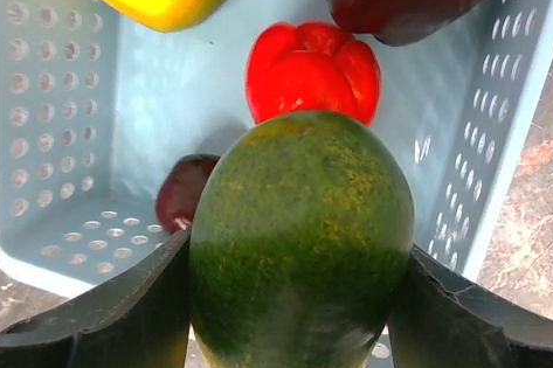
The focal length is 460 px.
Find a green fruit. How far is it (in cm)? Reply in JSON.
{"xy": [298, 195], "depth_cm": 9.9}
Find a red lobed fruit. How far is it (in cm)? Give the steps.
Position in the image: (313, 73)
Edge pixels: (246, 71), (380, 74)
Span in the image = sqrt((380 - 246)^2 + (74 - 71)^2) = 134 px
Actual span ≈ 5.8 cm
Depth = focal length * actual span / span in the image = 460 * 5.8 / 134 = 19.9 cm
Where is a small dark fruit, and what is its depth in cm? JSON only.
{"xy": [185, 189], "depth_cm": 22.4}
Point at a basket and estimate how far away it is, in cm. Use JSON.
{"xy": [39, 137], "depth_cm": 22.3}
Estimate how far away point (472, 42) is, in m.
0.214
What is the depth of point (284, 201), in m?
0.099
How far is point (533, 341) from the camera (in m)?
0.061
